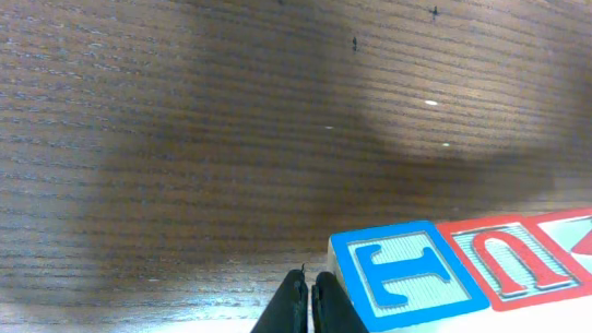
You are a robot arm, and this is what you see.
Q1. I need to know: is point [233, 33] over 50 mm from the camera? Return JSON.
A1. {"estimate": true}

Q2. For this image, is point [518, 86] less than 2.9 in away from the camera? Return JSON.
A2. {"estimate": false}

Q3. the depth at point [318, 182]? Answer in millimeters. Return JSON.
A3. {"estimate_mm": 124}

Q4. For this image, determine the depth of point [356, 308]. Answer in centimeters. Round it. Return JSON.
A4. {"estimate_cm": 8}

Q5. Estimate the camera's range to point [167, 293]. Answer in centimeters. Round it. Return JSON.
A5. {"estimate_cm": 11}

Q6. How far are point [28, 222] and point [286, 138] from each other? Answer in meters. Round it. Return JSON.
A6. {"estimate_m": 0.08}

